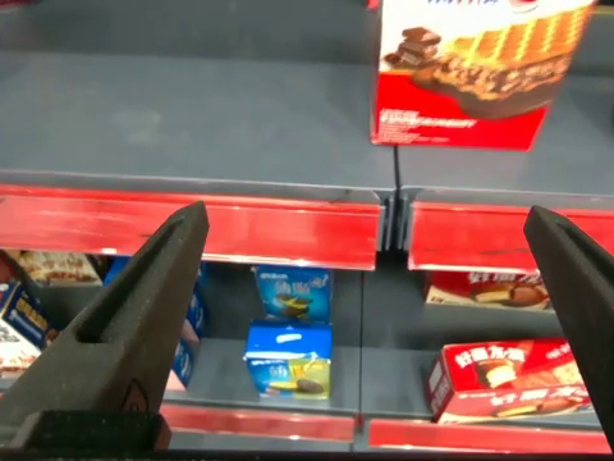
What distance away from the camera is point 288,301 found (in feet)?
1.935

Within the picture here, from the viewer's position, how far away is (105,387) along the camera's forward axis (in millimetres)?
70

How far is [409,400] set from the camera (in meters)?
0.551

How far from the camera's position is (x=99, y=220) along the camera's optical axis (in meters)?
0.254

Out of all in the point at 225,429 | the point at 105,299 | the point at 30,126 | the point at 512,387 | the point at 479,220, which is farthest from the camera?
the point at 225,429

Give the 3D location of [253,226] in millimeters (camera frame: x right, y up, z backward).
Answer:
(-30, 2, -243)

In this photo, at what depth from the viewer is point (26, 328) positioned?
524 mm

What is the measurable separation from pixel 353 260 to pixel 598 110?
0.663 feet

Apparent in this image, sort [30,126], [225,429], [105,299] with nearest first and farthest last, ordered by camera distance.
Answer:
1. [105,299]
2. [30,126]
3. [225,429]

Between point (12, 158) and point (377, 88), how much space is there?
227mm

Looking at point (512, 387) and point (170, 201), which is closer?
point (170, 201)

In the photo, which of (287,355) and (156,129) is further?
(287,355)

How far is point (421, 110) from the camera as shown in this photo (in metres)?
0.236

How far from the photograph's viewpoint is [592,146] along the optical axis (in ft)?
0.814

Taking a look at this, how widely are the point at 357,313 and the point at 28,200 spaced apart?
47.2cm

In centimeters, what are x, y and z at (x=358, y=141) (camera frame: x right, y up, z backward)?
(3.3, 5.6, -26.3)

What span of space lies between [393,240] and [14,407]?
0.672 ft

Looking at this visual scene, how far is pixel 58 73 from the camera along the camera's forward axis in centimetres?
33.5

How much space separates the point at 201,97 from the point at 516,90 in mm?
208

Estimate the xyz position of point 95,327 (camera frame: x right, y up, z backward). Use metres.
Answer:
(-0.040, -0.018, -0.082)

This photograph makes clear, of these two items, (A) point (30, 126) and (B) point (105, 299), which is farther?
(A) point (30, 126)

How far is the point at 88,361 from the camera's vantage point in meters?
0.074

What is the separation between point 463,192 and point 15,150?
10.86 inches
